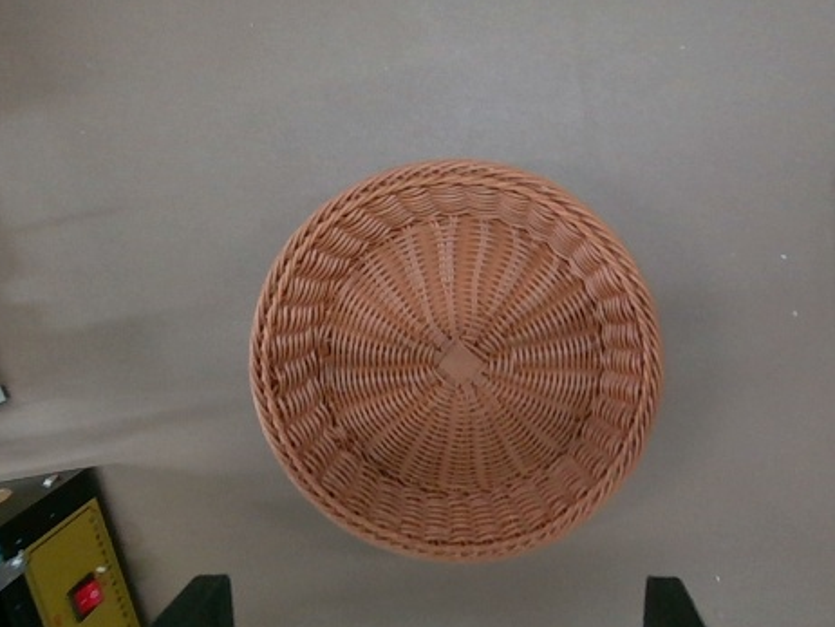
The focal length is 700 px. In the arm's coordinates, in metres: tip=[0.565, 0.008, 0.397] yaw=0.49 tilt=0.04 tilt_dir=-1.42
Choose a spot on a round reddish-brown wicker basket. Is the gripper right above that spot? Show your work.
Round reddish-brown wicker basket: at (458, 335)
Going straight down, the gripper lands at: (483, 333)
Gap right in the picture ~ -0.019 m
Gap up in the picture ~ -0.001 m
Picture right, in the arm's axes = (cos(yaw), sin(yaw)) = (cos(0.49), sin(0.49)) = (0.882, 0.471)
Picture up, in the arm's axes = (-sin(yaw), cos(yaw)) = (-0.471, 0.882)
Move = gap right * picture right + gap up * picture up = -0.019 * (0.882, 0.471) + (-0.001) * (-0.471, 0.882) = (-0.016, -0.010) m
Goal = tip + move = (0.565, 0.008) + (-0.016, -0.010) = (0.549, -0.002) m
Distance to move = sqrt((-0.016)**2 + (-0.010)**2) = 0.019 m
Lined up (within 0.02 m)? 0.019 < 0.02, so yes
